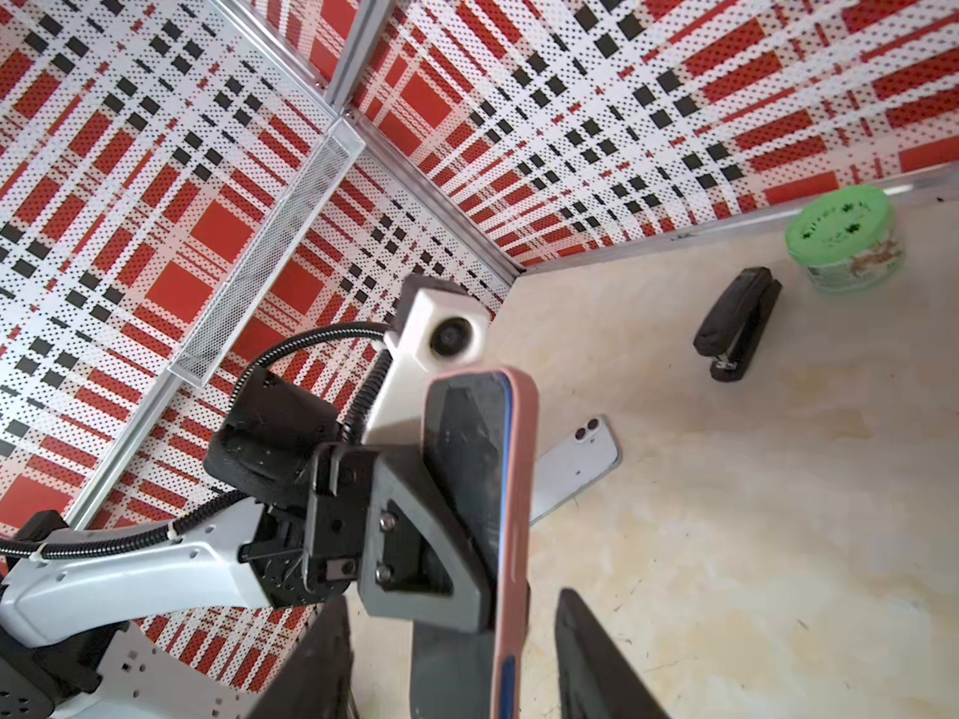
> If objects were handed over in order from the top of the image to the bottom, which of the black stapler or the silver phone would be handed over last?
The silver phone.
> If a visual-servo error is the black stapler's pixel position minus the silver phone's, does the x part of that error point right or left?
Right.
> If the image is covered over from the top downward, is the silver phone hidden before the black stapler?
No.
